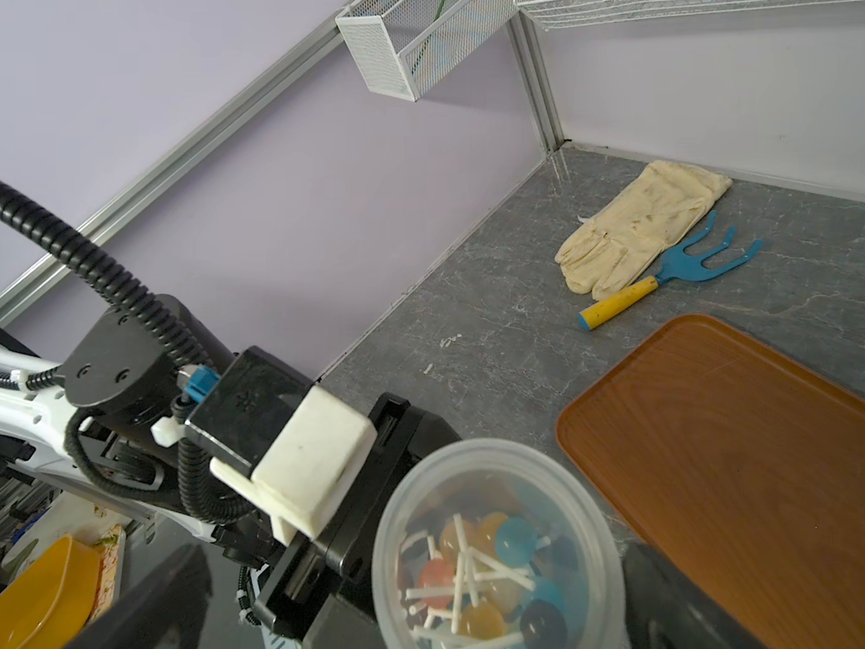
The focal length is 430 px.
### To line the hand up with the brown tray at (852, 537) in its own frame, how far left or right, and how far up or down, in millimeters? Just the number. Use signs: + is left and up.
[-343, -201]

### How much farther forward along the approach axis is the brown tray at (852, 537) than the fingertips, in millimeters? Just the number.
174

